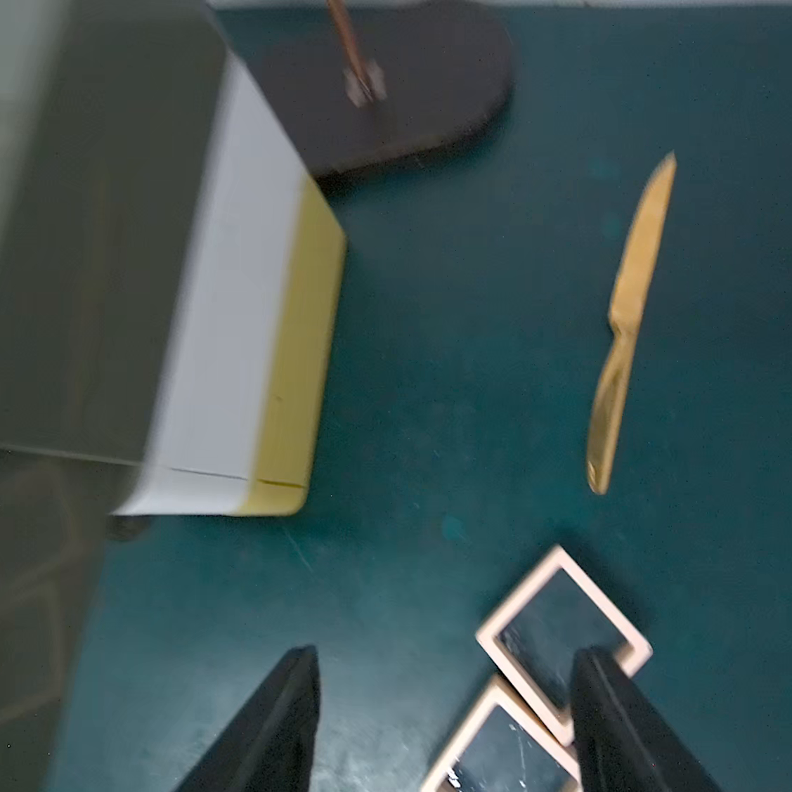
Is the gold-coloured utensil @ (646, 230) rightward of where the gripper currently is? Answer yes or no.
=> Yes.
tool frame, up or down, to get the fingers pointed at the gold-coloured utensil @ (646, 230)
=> Up.
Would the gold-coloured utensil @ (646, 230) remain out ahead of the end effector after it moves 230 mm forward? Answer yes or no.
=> Yes.
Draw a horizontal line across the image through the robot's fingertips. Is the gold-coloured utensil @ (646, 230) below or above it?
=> Above.
